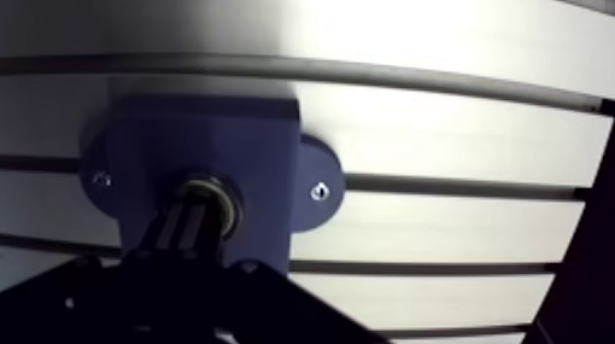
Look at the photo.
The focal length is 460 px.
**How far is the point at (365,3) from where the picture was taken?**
~0.172m

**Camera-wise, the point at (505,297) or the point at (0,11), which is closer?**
The point at (0,11)

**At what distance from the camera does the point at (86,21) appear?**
~0.168m

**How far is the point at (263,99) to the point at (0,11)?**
~0.125m

